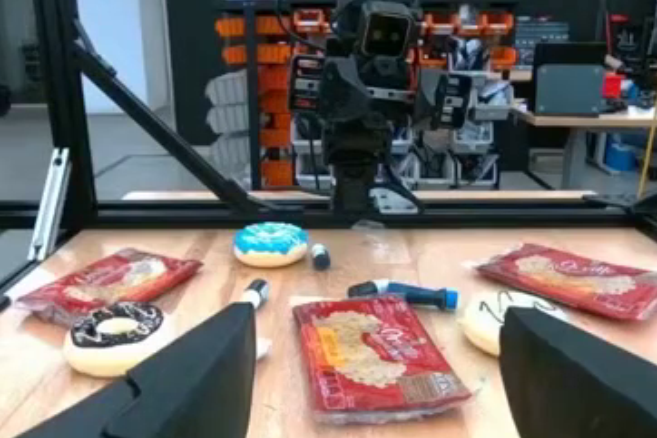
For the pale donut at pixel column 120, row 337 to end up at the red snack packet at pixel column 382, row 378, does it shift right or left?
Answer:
Right
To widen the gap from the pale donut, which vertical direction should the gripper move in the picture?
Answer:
Up
